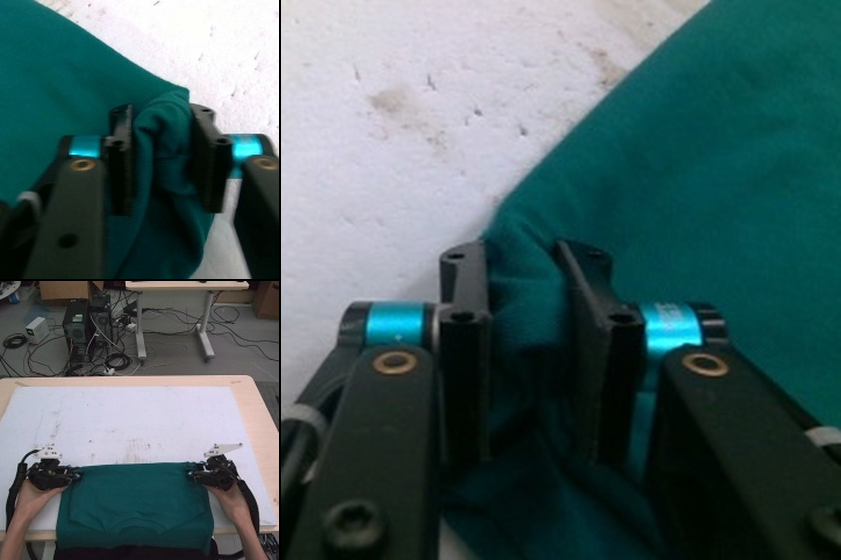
Q: between the point at (x=315, y=234) and the point at (x=568, y=50) which is further from camera
A: the point at (x=568, y=50)
Q: Looking at this photo, what's the depth of the green cloth at pixel (x=800, y=176)?
A: 0.158m
Q: At what distance from the camera does the point at (x=454, y=101) appear?
A: 0.143m
Q: Say the depth of the point at (x=307, y=157).
A: 0.118m
Q: Let me know the depth of the point at (x=580, y=290).
A: 0.090m
Q: Find the distance between the point at (x=408, y=393) and the camera.
A: 0.062m
Q: how far away is the point at (x=524, y=161) from the camera in this shot
A: 0.140m
Q: So how far is the green cloth at pixel (x=800, y=176) from the point at (x=568, y=50)?
A: 0.081m
